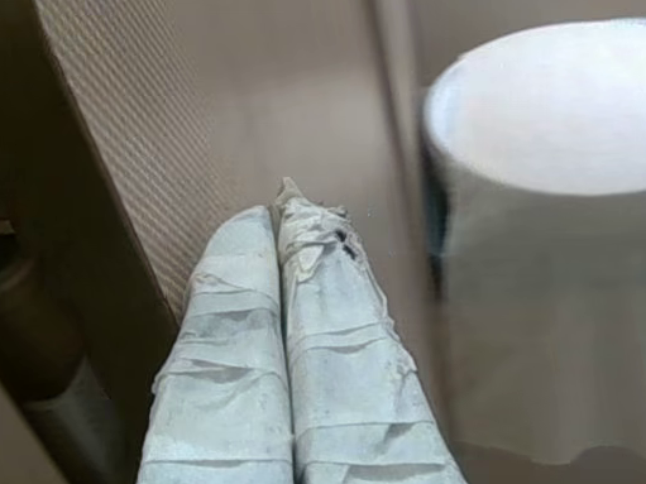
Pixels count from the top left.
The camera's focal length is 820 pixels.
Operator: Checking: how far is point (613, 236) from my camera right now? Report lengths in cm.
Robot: 63.0
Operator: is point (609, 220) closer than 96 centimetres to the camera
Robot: Yes.
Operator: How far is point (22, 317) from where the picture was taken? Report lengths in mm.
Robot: 868
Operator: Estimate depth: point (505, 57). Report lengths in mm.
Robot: 768
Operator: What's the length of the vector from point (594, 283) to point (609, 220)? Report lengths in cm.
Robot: 5.3
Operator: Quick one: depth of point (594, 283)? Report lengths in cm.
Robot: 65.0
